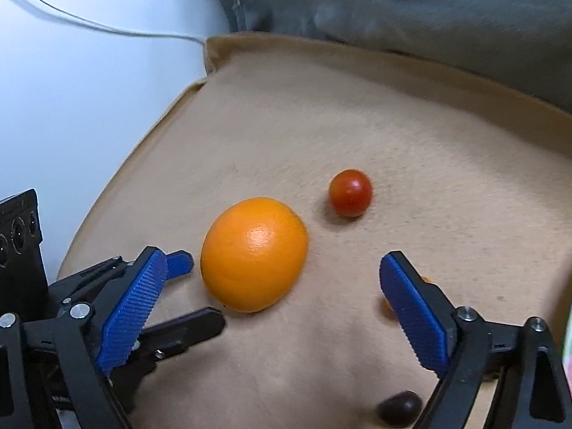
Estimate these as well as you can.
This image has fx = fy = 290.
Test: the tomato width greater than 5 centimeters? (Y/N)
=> N
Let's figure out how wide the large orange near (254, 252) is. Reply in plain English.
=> Somewhere near 6.1 centimeters.
